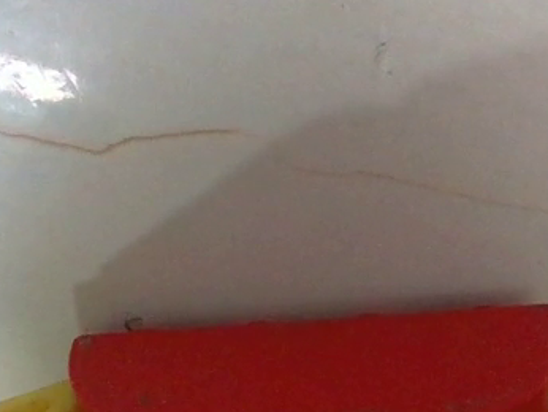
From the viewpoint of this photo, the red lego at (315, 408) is 7.2 centimetres away.
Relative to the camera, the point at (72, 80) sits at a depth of 7.3 centimetres.
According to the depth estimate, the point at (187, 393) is 7.5 centimetres from the camera.
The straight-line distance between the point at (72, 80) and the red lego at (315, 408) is 4.7 centimetres.
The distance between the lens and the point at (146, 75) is 7.3 centimetres.
